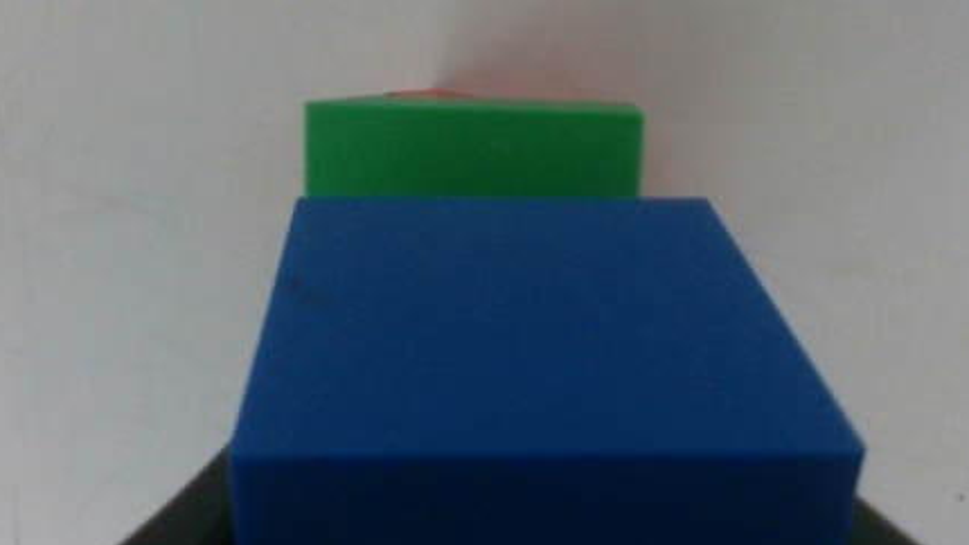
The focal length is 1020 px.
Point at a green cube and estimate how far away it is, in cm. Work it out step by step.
Location: (472, 149)
Endpoints: (305, 147), (641, 147)
Span in the image = 641 - 305 = 336 px
Real span: about 5.2 cm
Distance = focal length * real span / span in the image = 1020 * 5.2 / 336 = 15.8 cm
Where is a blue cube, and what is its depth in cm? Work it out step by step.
Location: (539, 406)
Endpoints: (239, 422), (846, 422)
Span in the image = 846 - 239 = 607 px
Real span: about 5.1 cm
Distance = focal length * real span / span in the image = 1020 * 5.1 / 607 = 8.6 cm
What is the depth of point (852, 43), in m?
0.24
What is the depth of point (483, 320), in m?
0.10
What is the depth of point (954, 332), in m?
0.24
